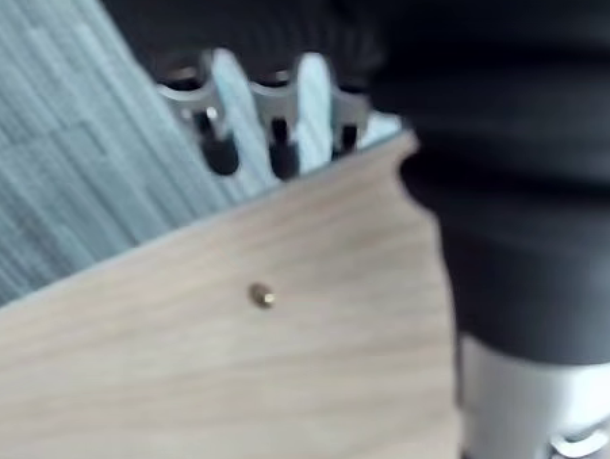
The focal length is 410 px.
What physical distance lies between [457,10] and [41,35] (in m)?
0.984

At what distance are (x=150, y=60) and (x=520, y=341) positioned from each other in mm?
83

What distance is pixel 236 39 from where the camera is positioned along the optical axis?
0.065 metres

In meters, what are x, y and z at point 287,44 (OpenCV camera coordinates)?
(-0.002, -0.027, 0.061)

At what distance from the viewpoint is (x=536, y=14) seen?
3.5cm

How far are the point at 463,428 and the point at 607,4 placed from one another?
69 mm

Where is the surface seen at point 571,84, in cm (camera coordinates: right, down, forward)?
(2.5, -1.4, 3.8)

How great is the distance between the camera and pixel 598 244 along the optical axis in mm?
39

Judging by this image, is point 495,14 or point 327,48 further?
point 327,48

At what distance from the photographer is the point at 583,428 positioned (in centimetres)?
5.2

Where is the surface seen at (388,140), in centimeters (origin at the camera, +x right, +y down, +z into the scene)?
(1.7, -1.8, 8.2)

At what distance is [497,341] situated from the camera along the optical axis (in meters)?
0.052

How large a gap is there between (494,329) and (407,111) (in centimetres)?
3.0

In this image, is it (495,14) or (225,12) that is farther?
(225,12)

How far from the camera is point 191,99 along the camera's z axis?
6.53 inches

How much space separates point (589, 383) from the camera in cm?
4.9

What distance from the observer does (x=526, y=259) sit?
0.142 ft

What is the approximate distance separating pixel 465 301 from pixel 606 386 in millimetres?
21

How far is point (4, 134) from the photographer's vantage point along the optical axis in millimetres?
729
